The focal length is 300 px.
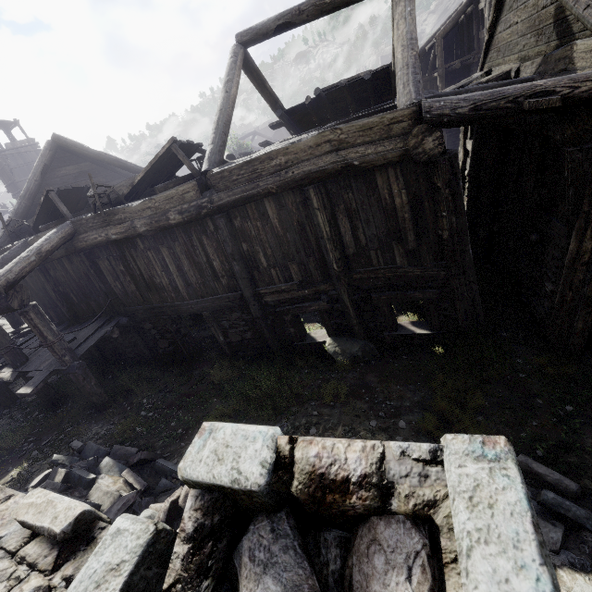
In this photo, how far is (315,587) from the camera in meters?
1.12

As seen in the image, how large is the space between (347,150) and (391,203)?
4.33 feet

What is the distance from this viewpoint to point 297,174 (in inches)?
232

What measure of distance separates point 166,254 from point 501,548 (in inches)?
333

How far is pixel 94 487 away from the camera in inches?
214

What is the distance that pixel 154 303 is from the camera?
901 centimetres

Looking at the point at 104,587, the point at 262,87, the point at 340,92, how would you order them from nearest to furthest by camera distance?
1. the point at 104,587
2. the point at 262,87
3. the point at 340,92

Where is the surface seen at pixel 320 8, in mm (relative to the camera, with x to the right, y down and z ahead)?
(657, -7702, 7938)

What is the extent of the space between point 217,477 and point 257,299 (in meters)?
6.52

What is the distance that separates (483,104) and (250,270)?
548 centimetres

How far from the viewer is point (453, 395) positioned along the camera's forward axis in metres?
5.62

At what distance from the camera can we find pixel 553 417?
503 centimetres

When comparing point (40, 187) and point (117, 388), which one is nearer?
point (117, 388)

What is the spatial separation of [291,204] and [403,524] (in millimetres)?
5979

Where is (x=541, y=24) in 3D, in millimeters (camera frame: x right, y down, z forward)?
(5179, -5725, 6242)

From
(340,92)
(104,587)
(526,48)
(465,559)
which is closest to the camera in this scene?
(465,559)

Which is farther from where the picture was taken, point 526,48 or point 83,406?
point 83,406

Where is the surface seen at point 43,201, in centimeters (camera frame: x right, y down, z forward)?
(-763, -286, 893)

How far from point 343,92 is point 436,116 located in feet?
26.6

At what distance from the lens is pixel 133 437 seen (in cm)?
722

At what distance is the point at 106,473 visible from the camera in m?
5.87

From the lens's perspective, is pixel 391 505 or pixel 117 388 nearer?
pixel 391 505

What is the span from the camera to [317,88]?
10.8 m
